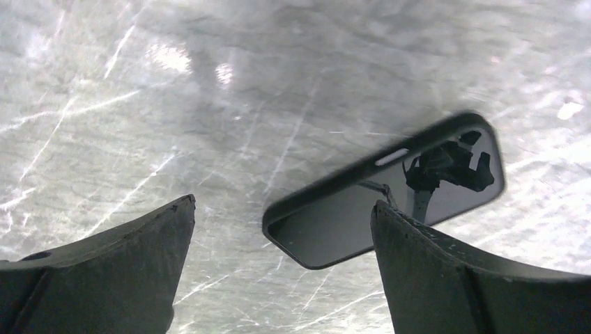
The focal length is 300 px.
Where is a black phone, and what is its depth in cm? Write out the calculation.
Position in the image: (435, 174)
Edge pixels: (280, 248), (497, 146)
Size in pixels = sqrt((497 - 280)^2 + (248 - 146)^2) = 240 px
Real size ≈ 15.2 cm
Distance = focal length * real size / size in pixels = 300 * 15.2 / 240 = 19.0 cm
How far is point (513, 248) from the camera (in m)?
0.256
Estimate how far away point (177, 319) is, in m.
0.304
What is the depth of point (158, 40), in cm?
13.1
